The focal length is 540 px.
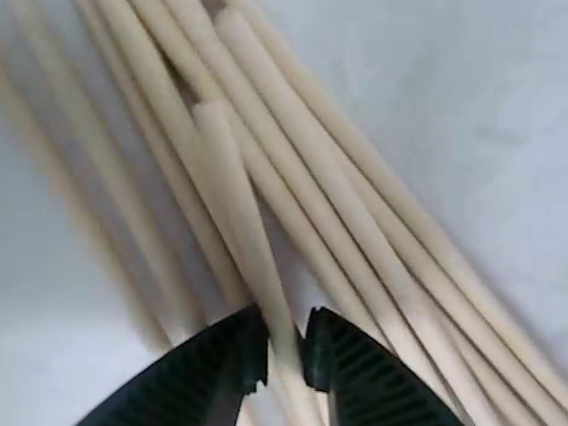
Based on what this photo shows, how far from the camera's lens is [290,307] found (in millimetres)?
142

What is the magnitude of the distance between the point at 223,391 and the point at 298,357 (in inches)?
1.32

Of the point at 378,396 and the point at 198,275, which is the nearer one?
the point at 378,396

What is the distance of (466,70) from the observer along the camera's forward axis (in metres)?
0.136

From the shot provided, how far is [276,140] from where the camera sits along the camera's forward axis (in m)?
0.133

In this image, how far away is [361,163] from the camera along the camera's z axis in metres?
0.136

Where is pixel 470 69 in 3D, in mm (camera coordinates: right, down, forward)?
(46, -36, 136)

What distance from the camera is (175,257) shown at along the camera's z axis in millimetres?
135

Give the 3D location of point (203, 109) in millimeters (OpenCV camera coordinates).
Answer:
(-19, -24, 128)

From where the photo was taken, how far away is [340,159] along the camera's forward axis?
0.135 m

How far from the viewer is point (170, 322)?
0.450ft

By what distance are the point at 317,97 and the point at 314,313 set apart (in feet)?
0.169

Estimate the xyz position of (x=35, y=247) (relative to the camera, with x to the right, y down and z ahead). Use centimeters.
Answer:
(-5.8, 0.8, 12.9)

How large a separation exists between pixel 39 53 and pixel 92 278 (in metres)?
0.052

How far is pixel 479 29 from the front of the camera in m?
0.134

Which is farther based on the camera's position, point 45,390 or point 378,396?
point 45,390

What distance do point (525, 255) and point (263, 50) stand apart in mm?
89

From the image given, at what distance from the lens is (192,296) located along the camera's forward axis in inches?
5.41

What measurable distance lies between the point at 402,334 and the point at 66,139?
0.317 feet
